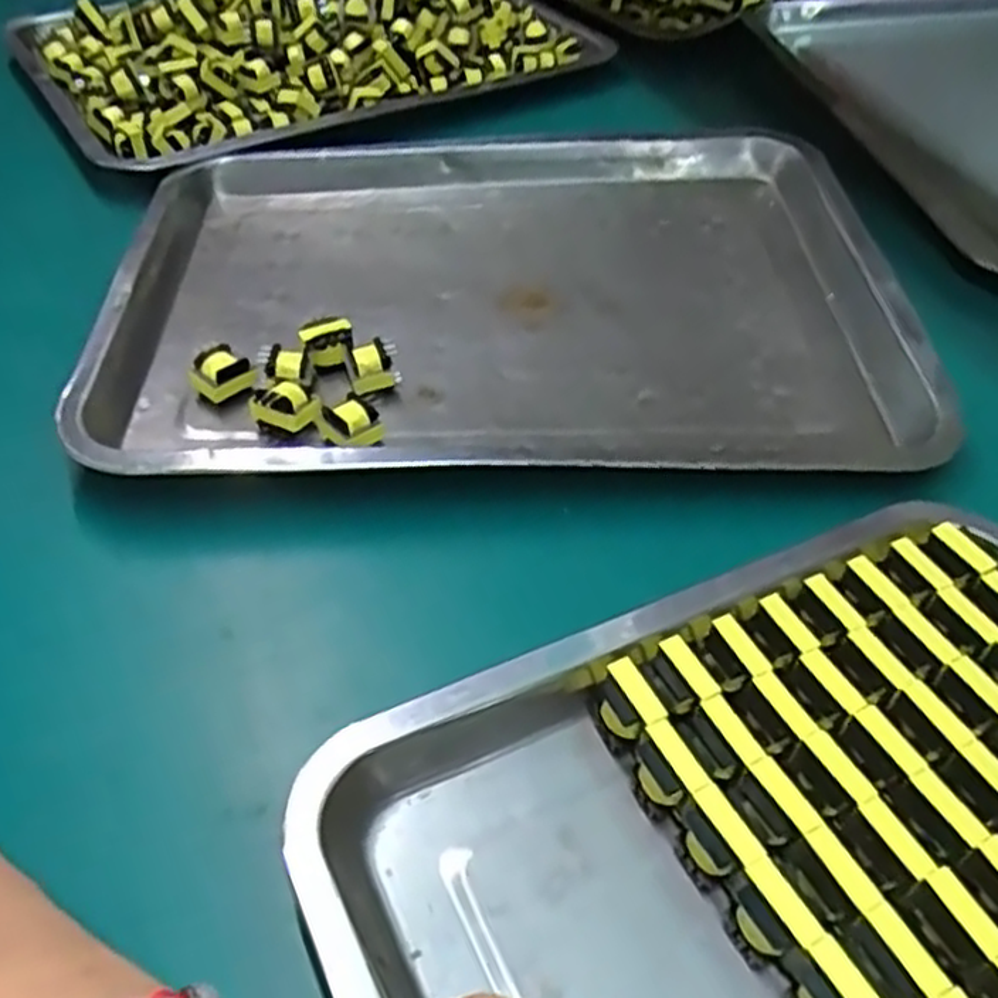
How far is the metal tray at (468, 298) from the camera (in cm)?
47.2
